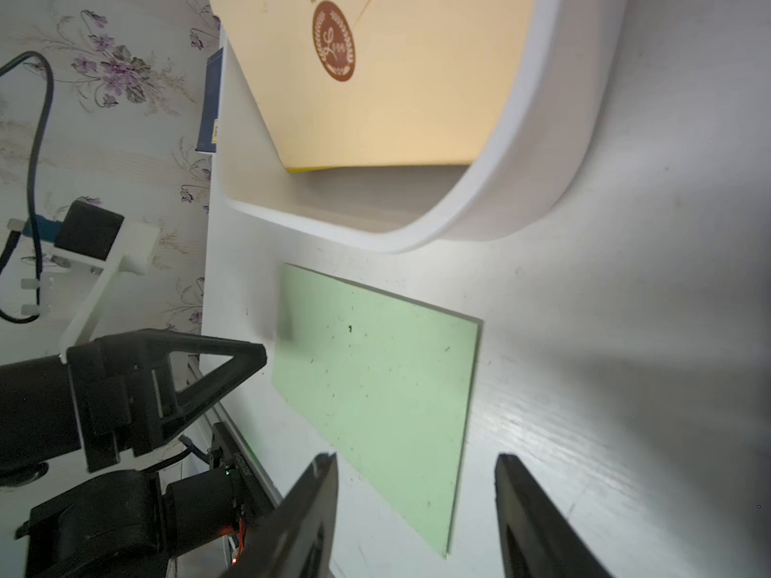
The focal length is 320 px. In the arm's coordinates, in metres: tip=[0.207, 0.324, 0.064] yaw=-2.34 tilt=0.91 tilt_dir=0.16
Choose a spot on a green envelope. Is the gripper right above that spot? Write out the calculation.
Green envelope: pixel (375, 380)
Going straight down, the gripper lands at: (513, 418)
Error right in the picture ≈ -0.093 m
Error up in the picture ≈ -0.002 m
Picture right, in the arm's axes = (cos(yaw), sin(yaw)) = (cos(-2.34), sin(-2.34)) = (-0.696, -0.718)
Picture up, in the arm's axes = (-sin(yaw), cos(yaw)) = (0.718, -0.696)
Move = error right × picture right + error up × picture up = -0.093 × (-0.696, -0.718) + (-0.002) × (0.718, -0.696) = (0.063, 0.068) m
Goal = tip + move = (0.207, 0.324) + (0.063, 0.068) = (0.270, 0.392) m
Length of the move = √(0.063² + 0.068²) = 0.093 m
Lined up (within 0.02 m)? 0.093 ≥ 0.02, so no
